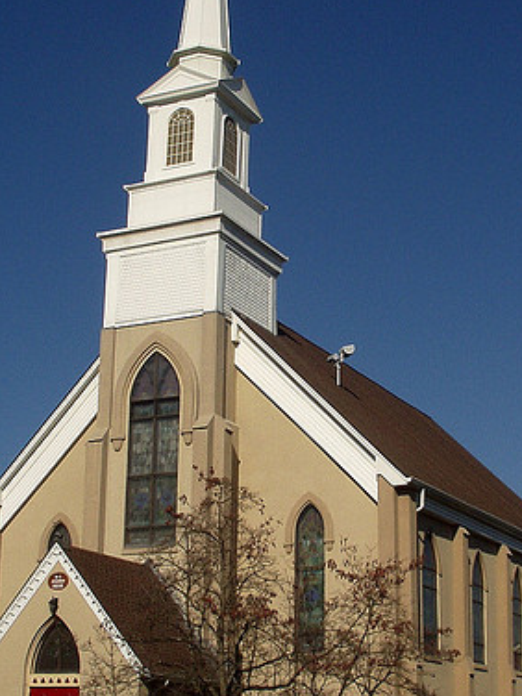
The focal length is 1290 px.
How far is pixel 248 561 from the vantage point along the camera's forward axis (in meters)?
31.3

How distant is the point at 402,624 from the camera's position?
27829 millimetres

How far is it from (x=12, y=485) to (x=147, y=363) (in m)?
5.30

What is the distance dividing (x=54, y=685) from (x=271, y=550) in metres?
6.51

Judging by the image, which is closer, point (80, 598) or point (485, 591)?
point (80, 598)

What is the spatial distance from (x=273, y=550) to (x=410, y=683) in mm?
5049

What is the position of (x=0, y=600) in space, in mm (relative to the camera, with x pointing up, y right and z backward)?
(-6871, -7069, -35401)

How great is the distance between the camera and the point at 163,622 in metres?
28.5

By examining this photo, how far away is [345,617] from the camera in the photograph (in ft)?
97.0

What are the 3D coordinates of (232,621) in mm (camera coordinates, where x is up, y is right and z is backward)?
(-5556, -581, -26370)

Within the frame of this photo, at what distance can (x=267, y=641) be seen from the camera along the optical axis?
93.4 ft

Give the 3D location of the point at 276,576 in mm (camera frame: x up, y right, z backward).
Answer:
(-5612, 389, -31770)

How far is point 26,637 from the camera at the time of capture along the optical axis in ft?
95.7

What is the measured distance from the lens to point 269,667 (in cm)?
3088

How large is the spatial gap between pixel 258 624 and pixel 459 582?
30.8 ft

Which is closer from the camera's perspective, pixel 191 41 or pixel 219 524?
pixel 219 524

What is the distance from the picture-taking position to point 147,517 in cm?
3355

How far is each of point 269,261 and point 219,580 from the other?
11.8m

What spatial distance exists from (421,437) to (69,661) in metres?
17.3

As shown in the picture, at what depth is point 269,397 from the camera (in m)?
33.5
